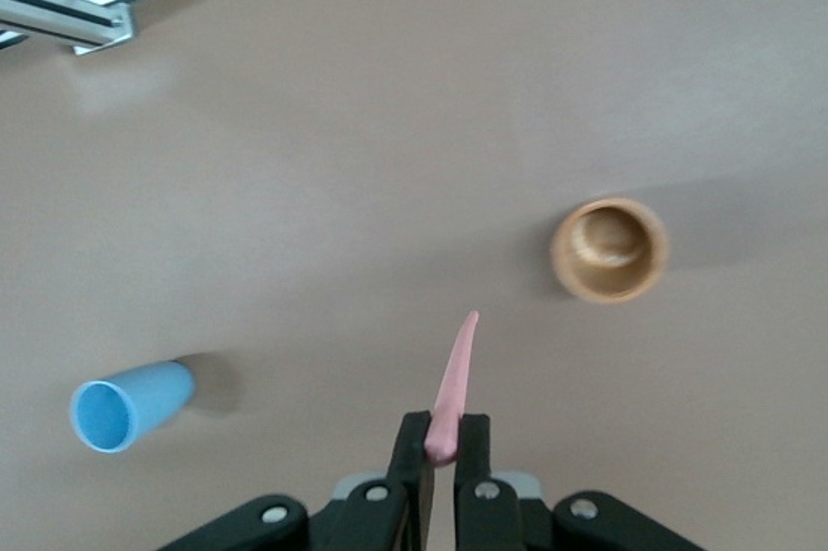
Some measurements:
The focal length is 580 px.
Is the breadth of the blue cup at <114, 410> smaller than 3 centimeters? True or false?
false
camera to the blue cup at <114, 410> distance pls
655 millimeters
